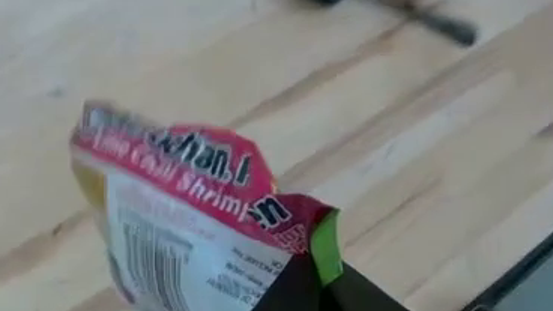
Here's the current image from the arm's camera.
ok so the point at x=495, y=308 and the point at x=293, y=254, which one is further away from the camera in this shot the point at x=495, y=308
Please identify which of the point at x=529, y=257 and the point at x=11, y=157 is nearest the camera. the point at x=11, y=157
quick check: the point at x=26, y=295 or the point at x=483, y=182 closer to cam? the point at x=26, y=295
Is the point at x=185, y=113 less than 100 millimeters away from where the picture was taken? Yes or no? no
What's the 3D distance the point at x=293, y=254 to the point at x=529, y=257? 396 millimeters
